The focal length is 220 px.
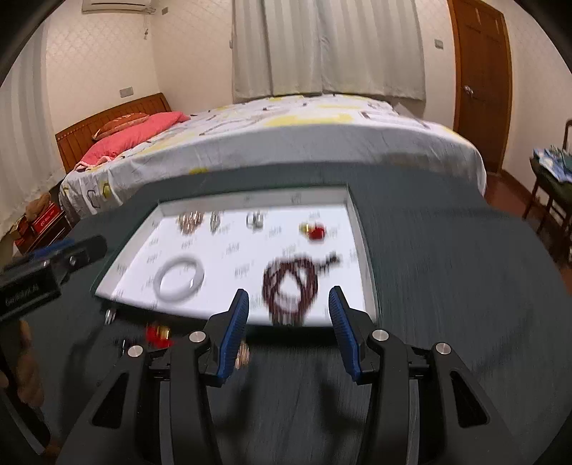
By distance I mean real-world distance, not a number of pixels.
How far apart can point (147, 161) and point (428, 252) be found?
83.7 cm

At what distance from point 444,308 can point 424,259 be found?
2.71 inches

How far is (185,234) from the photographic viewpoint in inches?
12.14

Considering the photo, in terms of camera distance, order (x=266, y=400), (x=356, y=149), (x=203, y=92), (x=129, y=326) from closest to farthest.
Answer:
(x=266, y=400) < (x=129, y=326) < (x=356, y=149) < (x=203, y=92)

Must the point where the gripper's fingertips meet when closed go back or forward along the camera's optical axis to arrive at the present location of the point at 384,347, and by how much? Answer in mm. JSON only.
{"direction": "back", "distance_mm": 61}

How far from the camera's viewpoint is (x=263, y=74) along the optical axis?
147.7cm

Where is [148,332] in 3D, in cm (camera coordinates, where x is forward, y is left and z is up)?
(17.4, 14.3, -9.4)

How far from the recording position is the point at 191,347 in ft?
0.222

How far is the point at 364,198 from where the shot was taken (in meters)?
0.345

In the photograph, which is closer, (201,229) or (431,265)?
(431,265)

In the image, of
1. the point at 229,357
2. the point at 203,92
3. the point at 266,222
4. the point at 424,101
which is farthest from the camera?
the point at 203,92

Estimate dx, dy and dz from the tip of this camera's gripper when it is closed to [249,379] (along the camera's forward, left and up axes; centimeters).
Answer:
(2.1, 3.3, -7.6)

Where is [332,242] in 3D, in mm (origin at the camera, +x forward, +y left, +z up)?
(261, -52, -3)

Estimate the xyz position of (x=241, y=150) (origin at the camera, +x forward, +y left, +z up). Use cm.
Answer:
(55.0, 13.0, 24.2)

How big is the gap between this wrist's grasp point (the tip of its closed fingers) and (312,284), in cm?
8.7

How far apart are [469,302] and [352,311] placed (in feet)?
0.583

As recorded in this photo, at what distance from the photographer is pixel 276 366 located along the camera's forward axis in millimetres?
158

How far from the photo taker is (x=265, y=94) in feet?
5.272

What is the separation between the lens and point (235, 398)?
0.450 ft

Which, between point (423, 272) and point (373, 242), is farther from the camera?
point (373, 242)

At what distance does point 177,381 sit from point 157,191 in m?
0.595

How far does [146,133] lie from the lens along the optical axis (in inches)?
42.87

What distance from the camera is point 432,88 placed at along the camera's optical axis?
1277 mm

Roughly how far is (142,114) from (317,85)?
1397 mm

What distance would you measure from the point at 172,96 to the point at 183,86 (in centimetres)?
16.5

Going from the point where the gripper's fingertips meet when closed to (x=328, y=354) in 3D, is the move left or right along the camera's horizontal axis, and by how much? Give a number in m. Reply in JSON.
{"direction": "right", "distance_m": 0.031}

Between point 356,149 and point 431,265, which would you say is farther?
point 356,149
